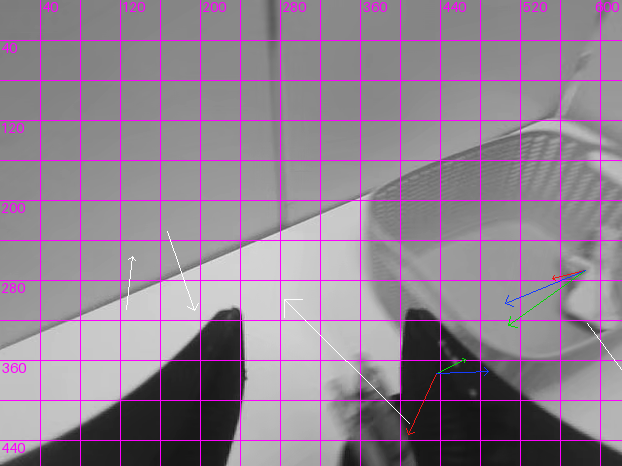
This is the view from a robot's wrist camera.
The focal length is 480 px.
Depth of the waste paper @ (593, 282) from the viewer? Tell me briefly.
368 mm from the camera.
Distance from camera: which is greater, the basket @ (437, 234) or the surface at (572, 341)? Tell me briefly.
The basket @ (437, 234) is further.
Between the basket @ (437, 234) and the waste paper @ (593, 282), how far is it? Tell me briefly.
121 mm
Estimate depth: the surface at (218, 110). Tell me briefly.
It's 321 mm away.
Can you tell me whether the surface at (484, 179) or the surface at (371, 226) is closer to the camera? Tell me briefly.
Closer: the surface at (371, 226)
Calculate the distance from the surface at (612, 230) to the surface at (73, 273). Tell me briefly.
I'd say 403 mm.
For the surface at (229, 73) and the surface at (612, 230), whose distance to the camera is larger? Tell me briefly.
The surface at (612, 230) is the farther one.
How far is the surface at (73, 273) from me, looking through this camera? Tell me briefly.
327 mm, roughly.
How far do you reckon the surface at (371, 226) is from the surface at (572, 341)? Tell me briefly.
roughly 179 mm
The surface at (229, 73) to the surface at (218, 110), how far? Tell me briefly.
Roughly 26 mm.
